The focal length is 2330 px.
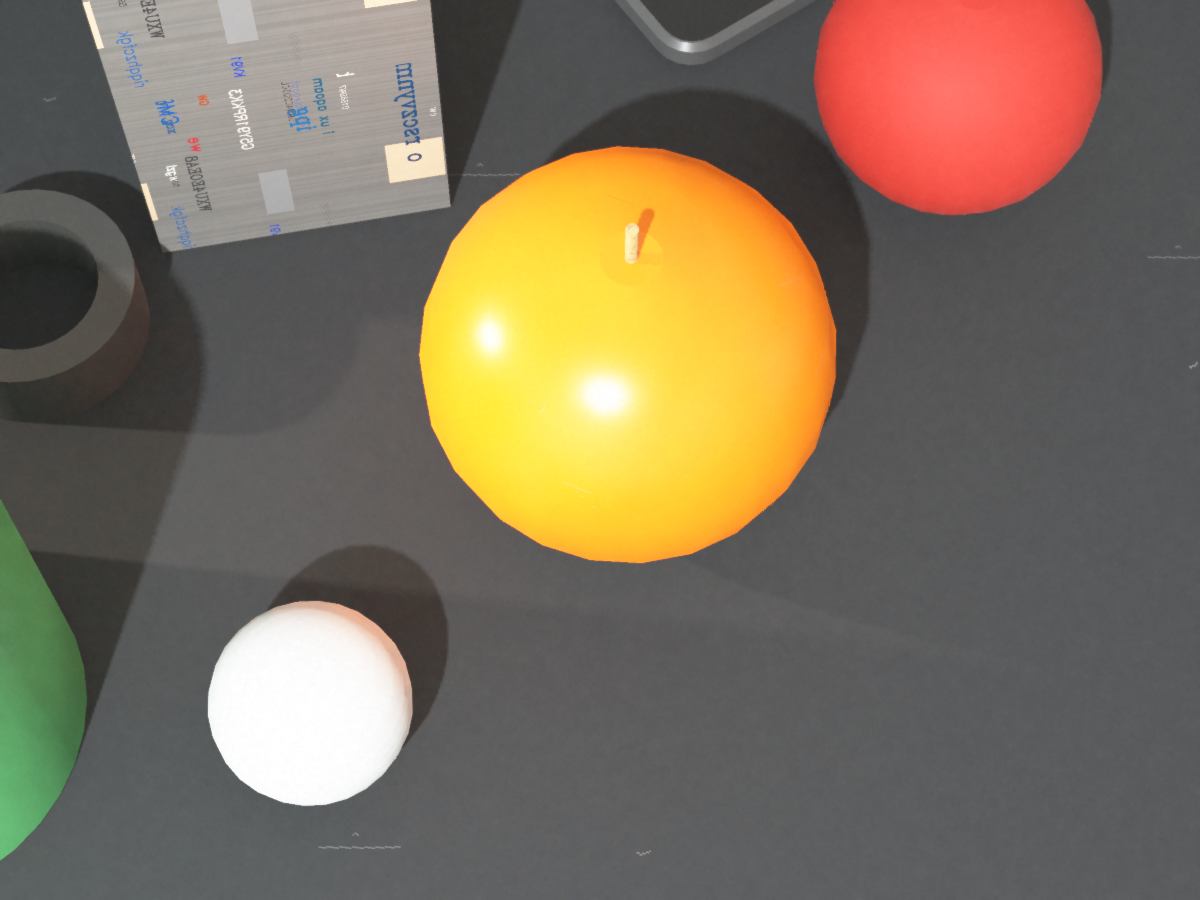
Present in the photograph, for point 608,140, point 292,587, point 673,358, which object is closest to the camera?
point 673,358

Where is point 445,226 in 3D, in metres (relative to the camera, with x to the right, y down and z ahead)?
(-0.035, -0.051, 0.528)

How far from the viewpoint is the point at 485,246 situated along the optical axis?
0.45m

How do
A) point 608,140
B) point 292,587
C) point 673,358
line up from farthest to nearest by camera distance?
point 608,140
point 292,587
point 673,358

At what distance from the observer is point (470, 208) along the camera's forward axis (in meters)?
0.53

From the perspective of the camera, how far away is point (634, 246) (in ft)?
1.41

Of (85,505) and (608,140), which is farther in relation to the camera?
(608,140)

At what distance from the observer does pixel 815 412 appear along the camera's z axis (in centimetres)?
45.3

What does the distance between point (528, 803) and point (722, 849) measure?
0.131 ft

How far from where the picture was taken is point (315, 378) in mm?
510

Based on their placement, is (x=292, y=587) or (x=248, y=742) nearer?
(x=248, y=742)

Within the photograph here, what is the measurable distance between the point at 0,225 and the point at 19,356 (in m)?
0.03

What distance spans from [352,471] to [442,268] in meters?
0.06

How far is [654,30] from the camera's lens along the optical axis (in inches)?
21.37

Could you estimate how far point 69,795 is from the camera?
0.47 meters

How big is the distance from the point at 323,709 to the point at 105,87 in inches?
7.15

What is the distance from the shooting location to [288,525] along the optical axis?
495 millimetres

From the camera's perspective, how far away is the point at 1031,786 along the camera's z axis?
1.545 ft

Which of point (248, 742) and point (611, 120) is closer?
point (248, 742)

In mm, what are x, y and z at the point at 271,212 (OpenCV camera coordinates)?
(-73, -53, 517)

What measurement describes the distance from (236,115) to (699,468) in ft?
0.41

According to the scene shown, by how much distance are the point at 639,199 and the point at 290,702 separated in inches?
4.55

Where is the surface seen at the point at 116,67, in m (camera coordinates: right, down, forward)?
(-0.095, -0.075, 0.460)
